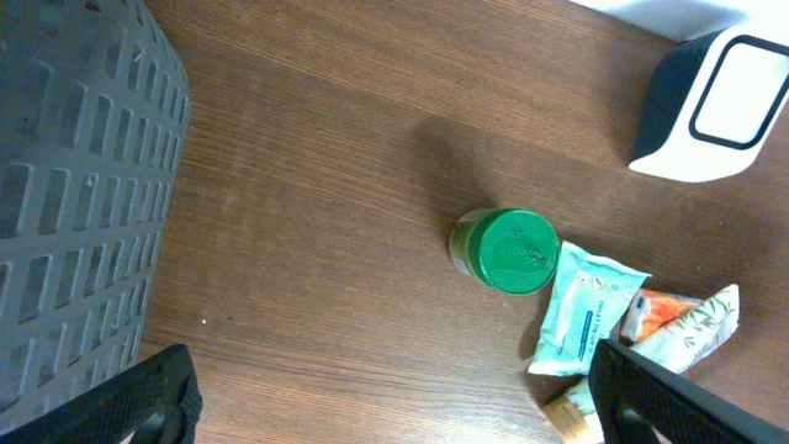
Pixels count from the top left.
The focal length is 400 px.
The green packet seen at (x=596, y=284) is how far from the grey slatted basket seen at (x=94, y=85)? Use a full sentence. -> The real-world distance between the grey slatted basket seen at (x=94, y=85) and the green packet seen at (x=596, y=284) is approximately 39.8 cm.
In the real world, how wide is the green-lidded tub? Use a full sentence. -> The true width of the green-lidded tub is 6.0 cm.
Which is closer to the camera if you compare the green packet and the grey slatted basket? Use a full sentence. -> Between the green packet and the grey slatted basket, the one that comes first in depth is the grey slatted basket.
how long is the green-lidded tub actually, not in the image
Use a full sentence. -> End to end, the green-lidded tub spans about 9.2 cm.
